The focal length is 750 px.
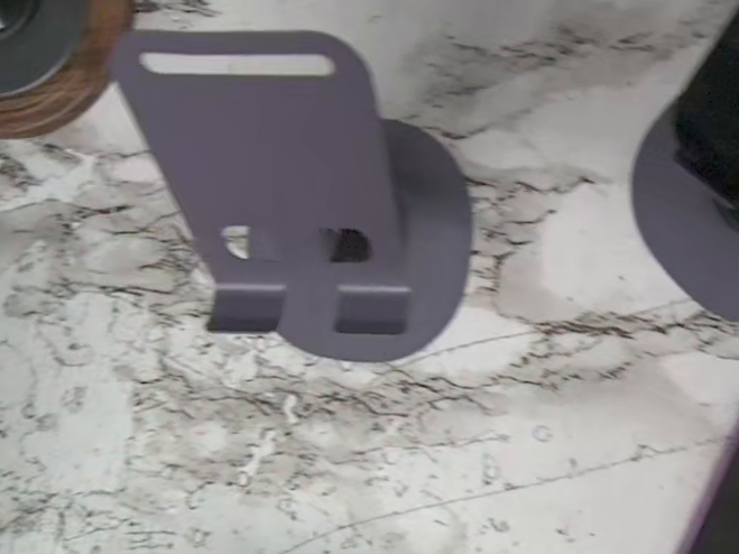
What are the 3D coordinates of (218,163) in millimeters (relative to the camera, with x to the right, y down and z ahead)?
(-35, -25, 199)

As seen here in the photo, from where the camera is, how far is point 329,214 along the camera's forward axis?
8.12 inches

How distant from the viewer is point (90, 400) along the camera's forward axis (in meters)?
0.303

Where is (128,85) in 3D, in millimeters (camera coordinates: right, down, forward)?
(-51, -38, 186)

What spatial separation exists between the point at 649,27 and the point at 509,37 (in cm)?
5.0

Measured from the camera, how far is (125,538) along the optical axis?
29.5 cm

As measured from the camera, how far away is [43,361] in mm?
309

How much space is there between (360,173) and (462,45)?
0.355 feet

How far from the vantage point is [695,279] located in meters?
0.252

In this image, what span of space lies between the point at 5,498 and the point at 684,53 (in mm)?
294

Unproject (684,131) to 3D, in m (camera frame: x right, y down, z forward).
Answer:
(0.086, -0.037, 0.197)

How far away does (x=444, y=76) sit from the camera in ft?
0.921

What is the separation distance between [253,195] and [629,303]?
134 mm

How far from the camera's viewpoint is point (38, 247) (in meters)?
0.313

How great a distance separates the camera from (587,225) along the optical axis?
0.864ft

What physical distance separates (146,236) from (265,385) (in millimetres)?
68

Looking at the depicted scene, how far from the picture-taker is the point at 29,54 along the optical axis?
308 millimetres
